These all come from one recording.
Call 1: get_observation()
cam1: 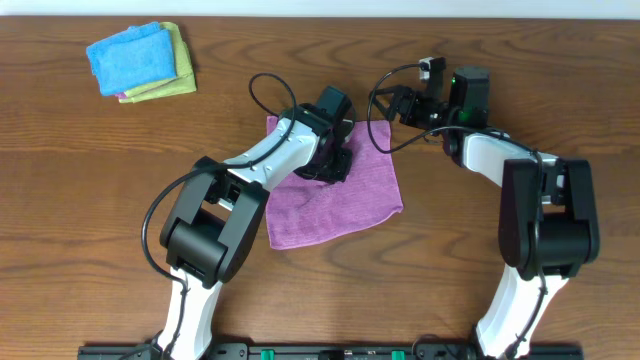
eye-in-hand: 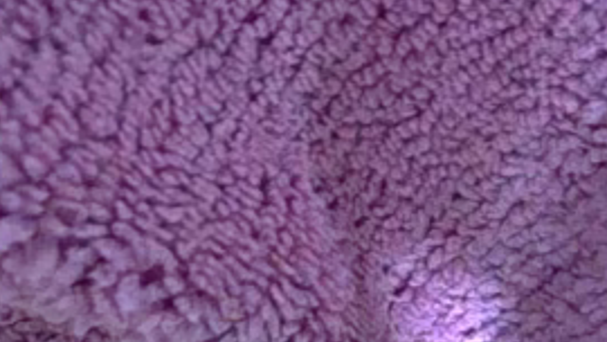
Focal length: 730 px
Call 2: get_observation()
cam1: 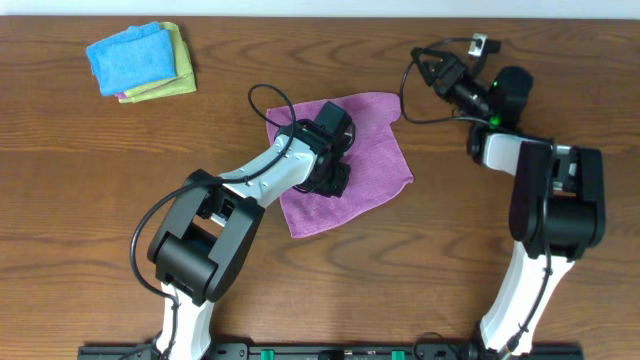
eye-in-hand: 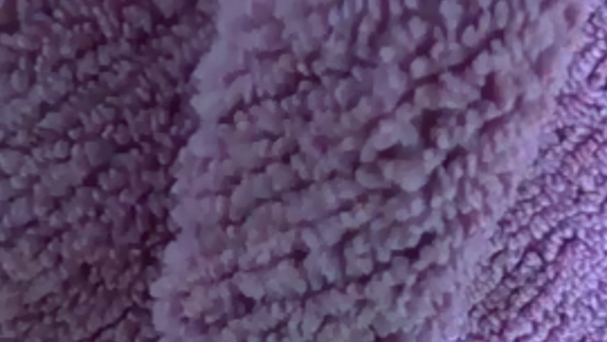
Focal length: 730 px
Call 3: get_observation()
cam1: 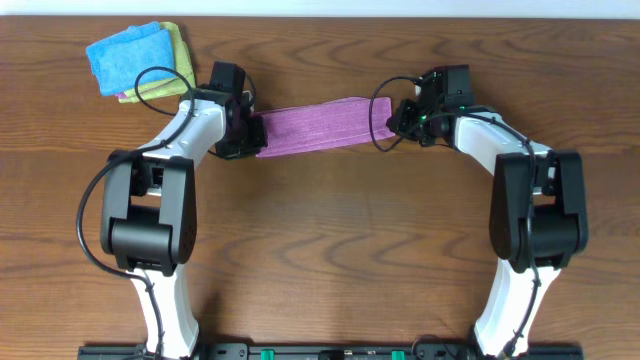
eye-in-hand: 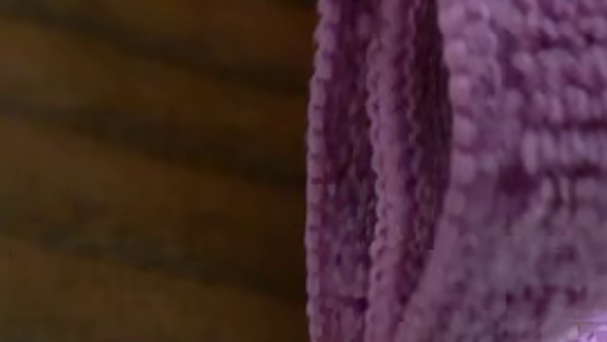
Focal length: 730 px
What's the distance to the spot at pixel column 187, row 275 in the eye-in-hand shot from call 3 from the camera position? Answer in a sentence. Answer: The estimated depth of the spot at pixel column 187, row 275 in the eye-in-hand shot from call 3 from the camera is 85 mm.
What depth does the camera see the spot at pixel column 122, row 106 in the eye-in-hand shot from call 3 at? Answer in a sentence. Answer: The spot at pixel column 122, row 106 in the eye-in-hand shot from call 3 lies at roughly 79 mm from the camera.
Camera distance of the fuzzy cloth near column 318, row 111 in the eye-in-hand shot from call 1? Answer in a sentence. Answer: Seen from the camera, the fuzzy cloth near column 318, row 111 in the eye-in-hand shot from call 1 lies at a depth of 85 mm.
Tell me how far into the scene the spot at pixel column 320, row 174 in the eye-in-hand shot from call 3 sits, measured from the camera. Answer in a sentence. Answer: The z-distance from the camera to the spot at pixel column 320, row 174 in the eye-in-hand shot from call 3 is 80 mm.
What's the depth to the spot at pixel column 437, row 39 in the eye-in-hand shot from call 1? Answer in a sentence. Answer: From where the picture was taken, the spot at pixel column 437, row 39 in the eye-in-hand shot from call 1 is about 84 mm away.
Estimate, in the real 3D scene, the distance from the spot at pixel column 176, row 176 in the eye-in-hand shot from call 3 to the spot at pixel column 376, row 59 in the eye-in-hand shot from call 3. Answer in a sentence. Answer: The straight-line distance between the spot at pixel column 176, row 176 in the eye-in-hand shot from call 3 and the spot at pixel column 376, row 59 in the eye-in-hand shot from call 3 is 25 mm.
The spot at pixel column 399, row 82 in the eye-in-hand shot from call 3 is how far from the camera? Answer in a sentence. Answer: The depth of the spot at pixel column 399, row 82 in the eye-in-hand shot from call 3 is 76 mm.
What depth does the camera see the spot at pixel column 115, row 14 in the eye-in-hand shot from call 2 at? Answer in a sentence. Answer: The distance from the camera to the spot at pixel column 115, row 14 in the eye-in-hand shot from call 2 is 75 mm.
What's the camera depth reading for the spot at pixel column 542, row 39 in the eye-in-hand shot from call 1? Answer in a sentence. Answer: From the lens, the spot at pixel column 542, row 39 in the eye-in-hand shot from call 1 is about 83 mm away.
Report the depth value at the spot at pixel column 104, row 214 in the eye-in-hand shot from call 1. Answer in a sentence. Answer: The spot at pixel column 104, row 214 in the eye-in-hand shot from call 1 sits 75 mm from the camera.
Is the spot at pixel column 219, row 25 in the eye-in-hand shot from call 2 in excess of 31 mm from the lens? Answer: Yes
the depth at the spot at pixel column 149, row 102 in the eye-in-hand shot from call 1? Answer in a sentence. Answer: From the lens, the spot at pixel column 149, row 102 in the eye-in-hand shot from call 1 is about 77 mm away.
